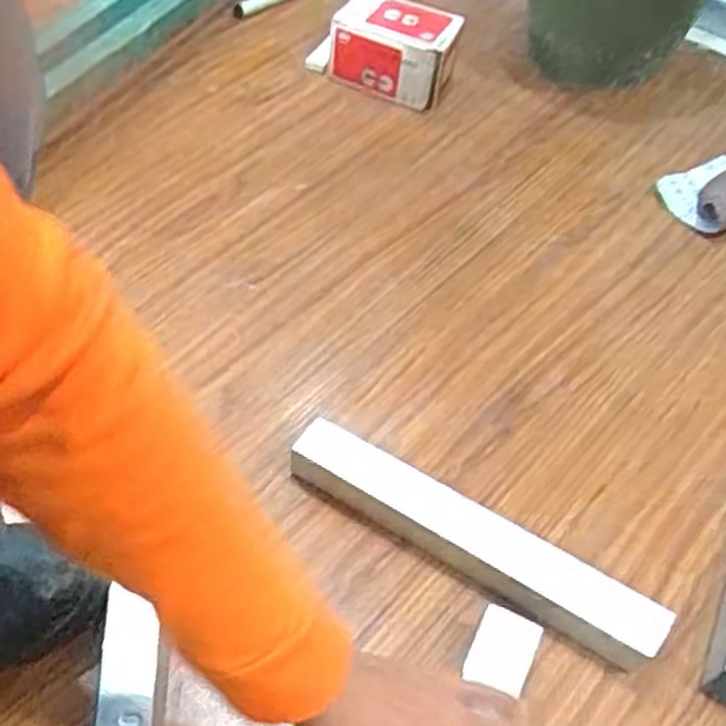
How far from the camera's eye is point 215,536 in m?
0.323

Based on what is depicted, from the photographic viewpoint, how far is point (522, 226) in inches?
34.81

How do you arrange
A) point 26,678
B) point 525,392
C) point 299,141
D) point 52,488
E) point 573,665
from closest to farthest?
1. point 52,488
2. point 26,678
3. point 573,665
4. point 525,392
5. point 299,141

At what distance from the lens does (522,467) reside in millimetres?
697

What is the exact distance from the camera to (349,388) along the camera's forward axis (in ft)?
2.413

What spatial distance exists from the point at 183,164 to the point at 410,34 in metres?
0.290

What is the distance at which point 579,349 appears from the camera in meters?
0.783

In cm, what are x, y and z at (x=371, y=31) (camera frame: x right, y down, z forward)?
(0.1, -36.4, 99.2)

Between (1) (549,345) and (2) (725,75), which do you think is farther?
(2) (725,75)

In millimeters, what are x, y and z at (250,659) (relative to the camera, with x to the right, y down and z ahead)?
(-51, 137, 361)

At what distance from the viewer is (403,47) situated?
98.7 cm

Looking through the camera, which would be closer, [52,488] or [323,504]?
[52,488]

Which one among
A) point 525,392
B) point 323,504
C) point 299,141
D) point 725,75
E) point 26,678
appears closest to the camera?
point 26,678

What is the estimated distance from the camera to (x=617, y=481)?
0.695m

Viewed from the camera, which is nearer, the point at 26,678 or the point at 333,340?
the point at 26,678

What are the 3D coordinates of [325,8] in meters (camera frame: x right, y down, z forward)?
(-0.059, -0.460, 1.166)

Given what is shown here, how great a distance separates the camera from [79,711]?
51.8 centimetres

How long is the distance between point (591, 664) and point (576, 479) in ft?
0.516

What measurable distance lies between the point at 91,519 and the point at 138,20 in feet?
2.685

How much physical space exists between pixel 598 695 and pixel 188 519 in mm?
384

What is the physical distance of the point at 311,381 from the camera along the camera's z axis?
2.418 ft

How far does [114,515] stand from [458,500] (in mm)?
364
